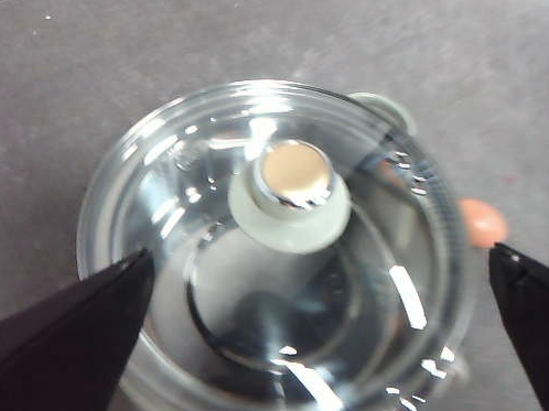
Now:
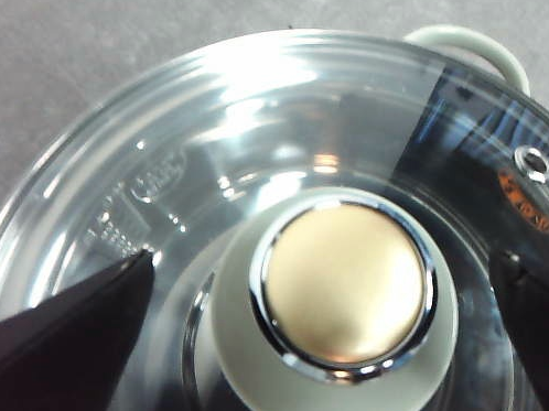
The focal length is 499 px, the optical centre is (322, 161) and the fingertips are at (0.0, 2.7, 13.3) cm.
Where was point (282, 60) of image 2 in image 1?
[270, 97]
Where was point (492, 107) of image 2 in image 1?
[382, 132]
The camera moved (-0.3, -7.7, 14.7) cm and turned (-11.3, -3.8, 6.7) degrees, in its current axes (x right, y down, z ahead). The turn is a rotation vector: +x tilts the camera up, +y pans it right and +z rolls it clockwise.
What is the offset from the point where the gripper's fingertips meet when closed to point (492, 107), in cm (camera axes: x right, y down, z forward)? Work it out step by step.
Same point in image 1: (382, 132)
Lens distortion: small
Corrected for the turn = (382, 132) rotated by (11.3, 3.8, -6.7) degrees = (409, 21)
Shift in y = 21 − 107 = -86 px
Pixels from centre = 21 − 161 = -140 px
Depth = (focal length × move down − pixels from centre × move ahead) ÷ shift = (499 × (-7.7) − (-140) × 14.7) ÷ (-86) = (-3842.3 − (-2058)) ÷ (-86) = -1784.3 ÷ (-86) = 20.7 cm
Right of the camera = (x − centre x) × depth ÷ focal length = (492 − 322) × 20.7 ÷ 499 = 7.1 cm
Down from the camera = (y − centre y) × depth ÷ focal length = (107 − 161) × 20.7 ÷ 499 = -2.2 cm
Offset = (right, down, depth) − fingertips = (7.1, -2.2, 20.7) − (0.0, 2.7, 13.3) = (7.1, -4.9, 7.4) cm
If I closed now, would that point be between the fingertips? no
